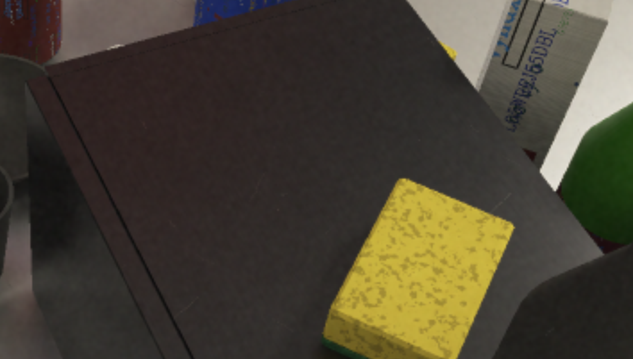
Please identify which of the point at x=40, y=33 and the point at x=376, y=200 is nearest the camera.
The point at x=376, y=200, I think.
What's farther from the viewpoint: the point at x=471, y=27 or the point at x=497, y=63?
The point at x=471, y=27 is further.
Estimate the real-world distance between the point at x=376, y=200 and the point at x=505, y=97.
Best guess: 167 millimeters.
Tell me: the point at x=15, y=129 or the point at x=505, y=97, which is nearer the camera?
Should be the point at x=505, y=97.
